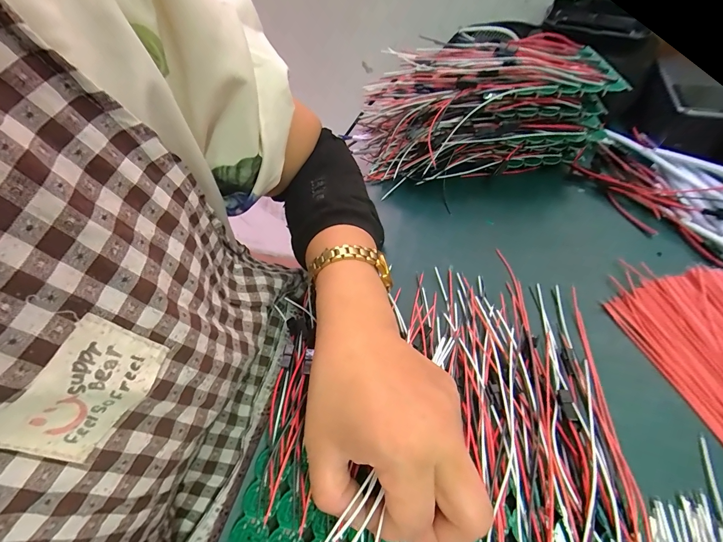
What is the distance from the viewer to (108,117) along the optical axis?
0.480ft

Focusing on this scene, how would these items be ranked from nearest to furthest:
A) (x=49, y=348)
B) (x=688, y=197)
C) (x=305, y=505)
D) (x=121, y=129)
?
(x=49, y=348) → (x=121, y=129) → (x=305, y=505) → (x=688, y=197)

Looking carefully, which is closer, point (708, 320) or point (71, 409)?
point (71, 409)

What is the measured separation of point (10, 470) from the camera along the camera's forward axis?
0.129 meters

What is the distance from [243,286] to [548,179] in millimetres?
319

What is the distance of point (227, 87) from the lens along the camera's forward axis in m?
0.192

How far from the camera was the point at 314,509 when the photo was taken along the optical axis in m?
0.191

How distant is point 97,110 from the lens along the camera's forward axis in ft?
0.469

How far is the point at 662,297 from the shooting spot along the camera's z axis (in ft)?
0.813

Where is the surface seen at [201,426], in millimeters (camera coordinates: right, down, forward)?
(-91, 89, 188)

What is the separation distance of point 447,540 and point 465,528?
0.56 inches

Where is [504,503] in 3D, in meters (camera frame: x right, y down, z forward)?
(0.080, 0.129, 0.184)

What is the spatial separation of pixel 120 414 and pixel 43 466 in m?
0.029

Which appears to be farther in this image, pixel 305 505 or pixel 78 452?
pixel 305 505

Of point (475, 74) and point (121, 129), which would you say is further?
point (475, 74)

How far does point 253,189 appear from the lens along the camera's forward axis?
239 mm

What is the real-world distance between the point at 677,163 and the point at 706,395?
21.1 centimetres

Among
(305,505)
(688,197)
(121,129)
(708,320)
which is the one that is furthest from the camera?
(688,197)

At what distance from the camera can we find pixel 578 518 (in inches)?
6.89

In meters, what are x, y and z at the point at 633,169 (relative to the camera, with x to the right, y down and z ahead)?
(0.268, -0.100, 0.325)

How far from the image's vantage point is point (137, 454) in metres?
0.160

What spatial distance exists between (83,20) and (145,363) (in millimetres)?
151

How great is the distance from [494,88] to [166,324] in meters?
0.305
